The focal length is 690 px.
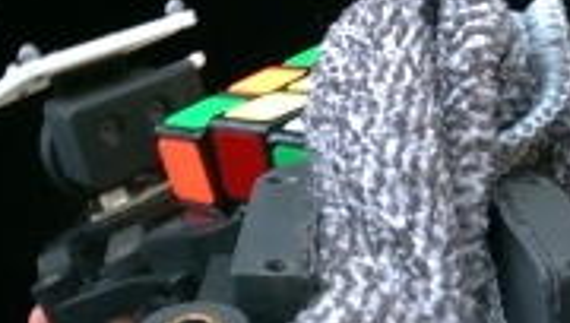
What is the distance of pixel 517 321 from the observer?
0.244ft

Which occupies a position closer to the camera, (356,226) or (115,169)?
(356,226)

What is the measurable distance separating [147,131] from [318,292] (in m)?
0.165

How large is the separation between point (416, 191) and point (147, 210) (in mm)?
154

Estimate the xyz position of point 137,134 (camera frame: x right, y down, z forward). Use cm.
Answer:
(-4.7, -0.9, 22.6)

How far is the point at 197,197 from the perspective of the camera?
151mm

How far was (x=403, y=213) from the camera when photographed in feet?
0.242

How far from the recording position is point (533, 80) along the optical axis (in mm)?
90

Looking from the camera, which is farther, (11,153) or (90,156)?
(11,153)

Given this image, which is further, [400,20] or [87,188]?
[87,188]

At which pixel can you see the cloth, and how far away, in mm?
(448, 191), 76 mm

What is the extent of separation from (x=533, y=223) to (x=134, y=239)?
139mm

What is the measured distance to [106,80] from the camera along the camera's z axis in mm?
226

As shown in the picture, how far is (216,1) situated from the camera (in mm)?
1016

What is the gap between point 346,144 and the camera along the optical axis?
0.080 meters

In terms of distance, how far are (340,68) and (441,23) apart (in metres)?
0.015

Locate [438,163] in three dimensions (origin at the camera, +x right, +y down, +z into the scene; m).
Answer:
(0.017, 0.000, 0.077)

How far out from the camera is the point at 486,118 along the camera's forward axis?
82mm
